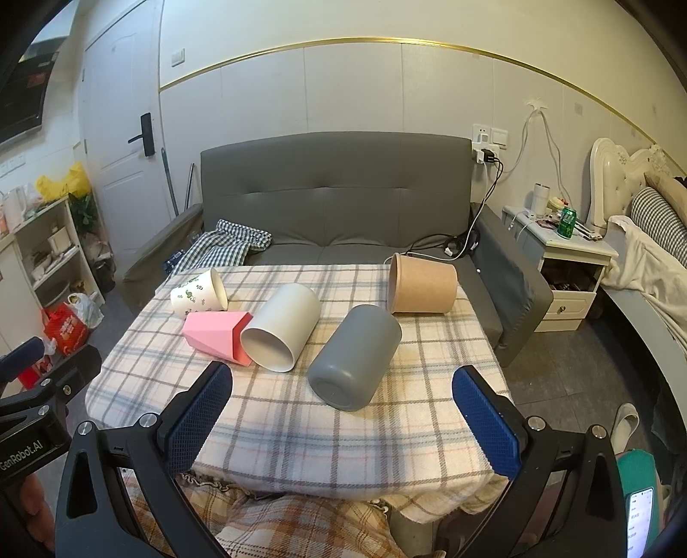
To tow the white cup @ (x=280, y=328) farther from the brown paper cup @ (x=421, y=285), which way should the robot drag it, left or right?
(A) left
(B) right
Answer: (A) left
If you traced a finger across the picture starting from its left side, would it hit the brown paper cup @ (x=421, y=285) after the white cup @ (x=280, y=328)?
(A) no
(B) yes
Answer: (B) yes
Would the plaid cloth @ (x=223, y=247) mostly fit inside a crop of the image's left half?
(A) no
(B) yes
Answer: (B) yes
